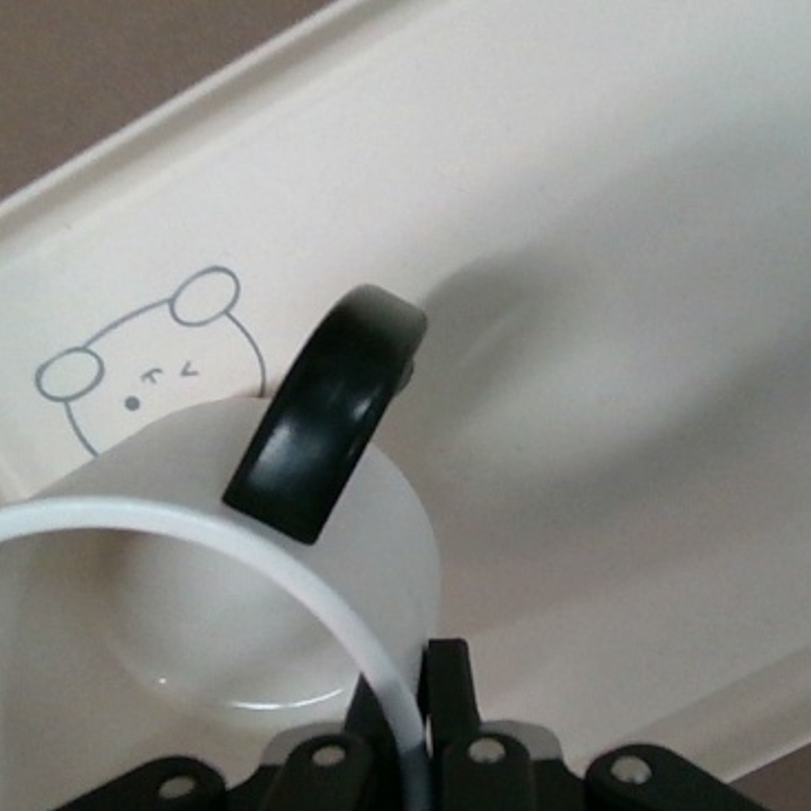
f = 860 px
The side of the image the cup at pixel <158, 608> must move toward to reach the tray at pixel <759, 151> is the right.
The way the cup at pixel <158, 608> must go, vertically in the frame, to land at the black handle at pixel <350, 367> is up.
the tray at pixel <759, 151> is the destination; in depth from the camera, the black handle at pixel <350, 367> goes farther
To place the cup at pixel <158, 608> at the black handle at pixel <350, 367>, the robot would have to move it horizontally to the right in the image.
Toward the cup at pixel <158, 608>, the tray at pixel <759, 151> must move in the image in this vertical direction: down.
